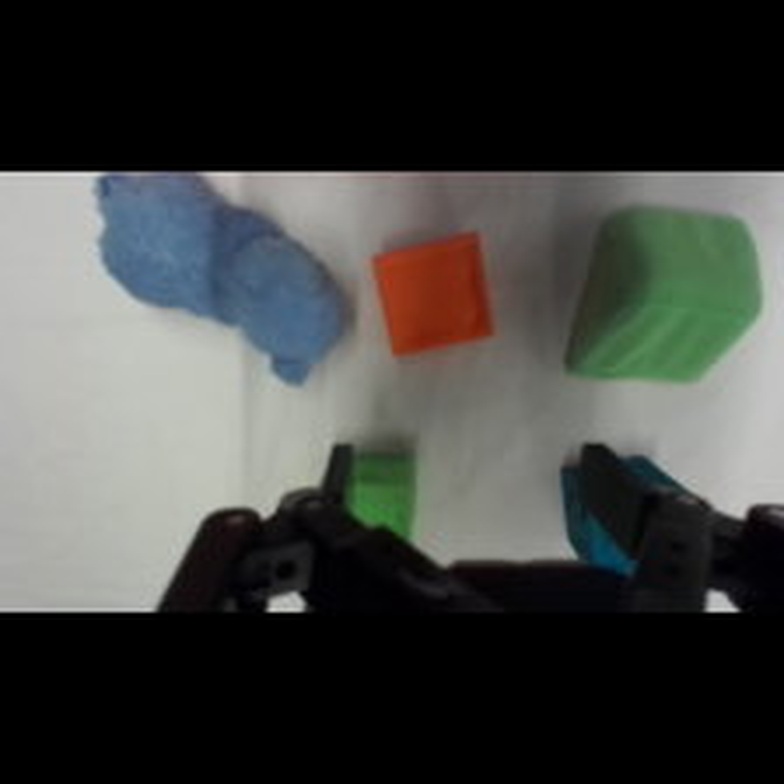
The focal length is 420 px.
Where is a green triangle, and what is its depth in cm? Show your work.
Location: (663, 295)
Edges: (657, 379), (677, 212)
Size in pixels = √((677 - 657)² + (379 - 212)²) = 168 px
Physical size ≈ 9.3 cm
Distance from the camera = focal length · physical size / size in pixels = 420 · 9.3 / 168 = 23.3 cm
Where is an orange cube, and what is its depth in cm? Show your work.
Location: (432, 295)
Edges: (423, 242), (445, 345)
Size in pixels = √((445 - 423)² + (345 - 242)²) = 105 px
Physical size ≈ 5.5 cm
Distance from the camera = focal length · physical size / size in pixels = 420 · 5.5 / 105 = 22.0 cm
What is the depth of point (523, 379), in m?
0.281
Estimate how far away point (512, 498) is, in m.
0.299
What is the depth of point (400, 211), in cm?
26.3
